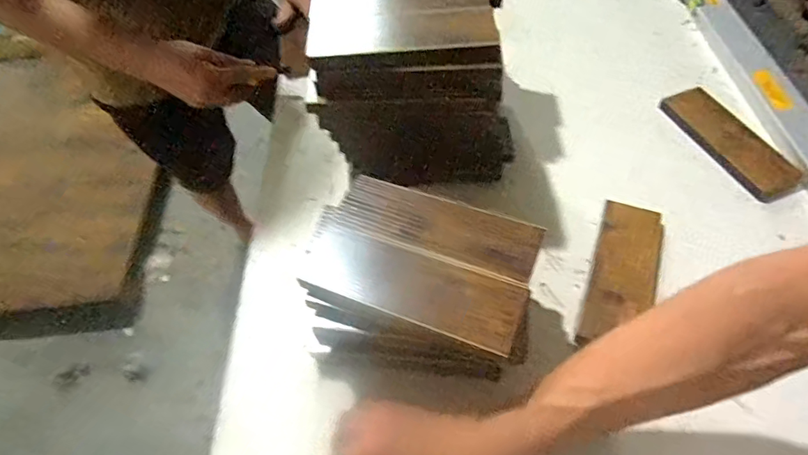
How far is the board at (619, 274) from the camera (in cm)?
51.4
